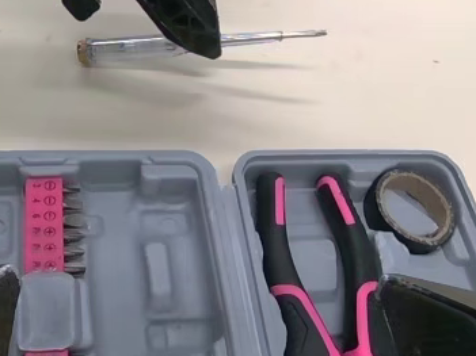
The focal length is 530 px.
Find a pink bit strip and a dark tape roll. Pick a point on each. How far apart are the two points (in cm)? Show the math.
Pink bit strip: pixel (331, 183), depth ≈ 24.8 cm
Dark tape roll: pixel (400, 180), depth ≈ 25.9 cm
Difference in the image plane ≈ 3.8 cm
Depth difference = 25.9 - 24.8 = 1.1 cm
Distance = √(difference in the image plane² + depth difference²) = √(3.8² + 1.1²) = 4.0 cm
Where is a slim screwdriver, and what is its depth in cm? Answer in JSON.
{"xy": [117, 49], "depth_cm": 29.0}
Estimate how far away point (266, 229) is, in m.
0.234
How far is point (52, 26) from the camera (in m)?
0.298
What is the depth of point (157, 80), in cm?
28.6
